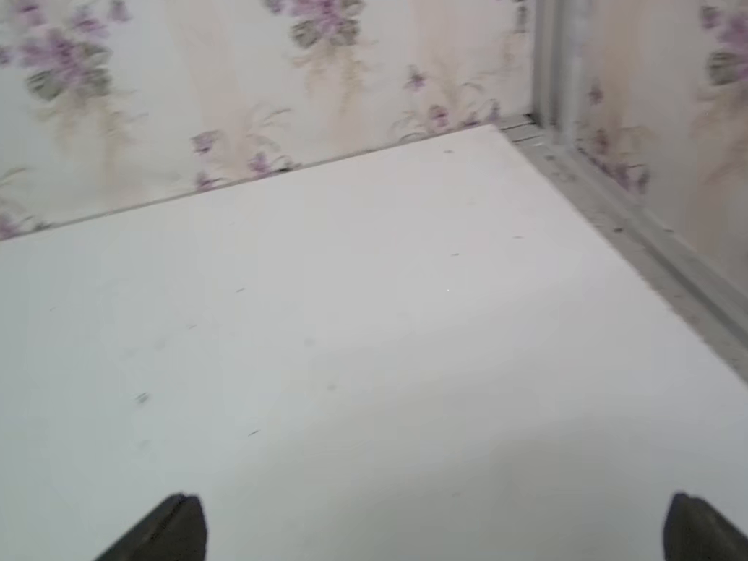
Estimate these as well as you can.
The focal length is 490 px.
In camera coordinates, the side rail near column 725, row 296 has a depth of 355 millimeters.
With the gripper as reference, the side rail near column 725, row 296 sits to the right.
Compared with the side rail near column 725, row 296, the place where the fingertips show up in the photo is lower.
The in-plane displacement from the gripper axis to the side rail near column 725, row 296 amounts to 221 millimeters to the right and 101 millimeters down.
